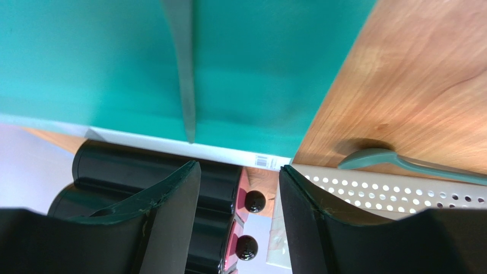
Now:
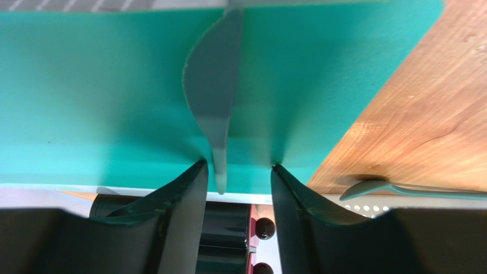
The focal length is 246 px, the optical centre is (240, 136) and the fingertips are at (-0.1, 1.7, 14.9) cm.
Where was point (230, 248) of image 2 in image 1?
[213, 211]
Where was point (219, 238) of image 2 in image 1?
[201, 200]
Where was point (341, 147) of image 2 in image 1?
[348, 92]
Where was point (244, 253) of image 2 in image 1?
[228, 218]
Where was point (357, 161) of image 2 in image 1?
[363, 117]
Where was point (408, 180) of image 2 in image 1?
[416, 153]
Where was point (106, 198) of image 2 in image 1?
[91, 148]
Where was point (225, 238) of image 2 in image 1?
[208, 200]
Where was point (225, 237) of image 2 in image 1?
[207, 200]
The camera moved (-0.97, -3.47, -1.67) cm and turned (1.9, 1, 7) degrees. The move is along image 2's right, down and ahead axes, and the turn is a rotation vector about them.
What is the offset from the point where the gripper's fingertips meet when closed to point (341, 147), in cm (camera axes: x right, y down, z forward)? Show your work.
Same point in image 1: (348, 92)
Lens distortion: small
Without the rotation = (348, 92) rotated by (-1.9, -1, -7) degrees = (337, 88)
Disparity in y = 88 - 147 = -59 px
Pixels from centre = 88 - 136 = -48 px
Depth = (focal length × move down - pixels from centre × move ahead) / disparity = (246 × (-3.47) - (-48) × (-1.67)) / (-59) = (-853.62 - 80.16) / (-59) = -933.78 / (-59) = 15.8 cm
Right of the camera = (x - centre x) × depth / focal length = (341 - 240) × 15.8 / 246 = 6.5 cm
Down from the camera = (y - centre y) × depth / focal length = (147 - 136) × 15.8 / 246 = 0.7 cm
From the fingertips = (right, down, depth) - fingertips = (6.5, 0.7, 15.8) - (-0.1, 1.7, 14.9) = (6.6, -1.0, 0.9) cm
Between the fingers? no
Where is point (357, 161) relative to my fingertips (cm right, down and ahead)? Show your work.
Same point in image 1: (363, 117)
Lens distortion: small
Without the rotation = (363, 117) rotated by (-1.9, -1, -7) degrees = (355, 111)
Disparity in y = 111 - 161 = -50 px
Pixels from centre = 111 - 136 = -25 px
Depth = (focal length × move down - pixels from centre × move ahead) / disparity = (246 × (-3.47) - (-25) × (-1.67)) / (-50) = (-853.62 - 41.75) / (-50) = -895.37 / (-50) = 17.9 cm
Right of the camera = (x - centre x) × depth / focal length = (357 - 240) × 17.9 / 246 = 8.5 cm
Down from the camera = (y - centre y) × depth / focal length = (161 - 136) × 17.9 / 246 = 1.8 cm
From the fingertips = (right, down, depth) - fingertips = (8.5, 1.8, 17.9) - (-0.1, 1.7, 14.9) = (8.6, 0.1, 3.0) cm
Between the fingers? no
